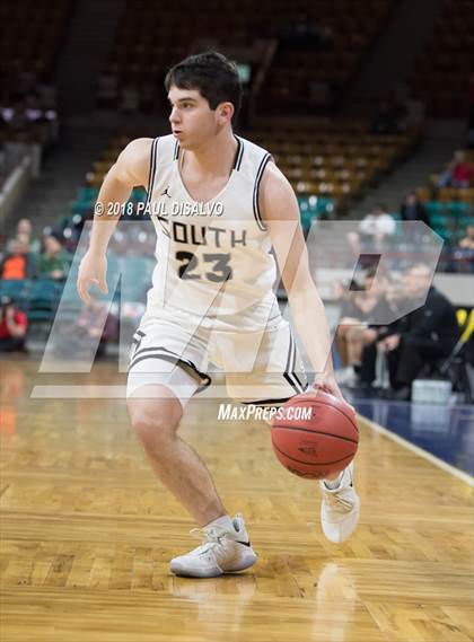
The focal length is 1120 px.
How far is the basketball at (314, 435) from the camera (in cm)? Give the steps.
Edges: (314, 390), (314, 479)
True size ≈ 29.4 cm
Apparent size = 479 - 390 = 89 px
Depth = focal length * true size / apparent size = 1120 * 29.4 / 89 = 370.0 cm
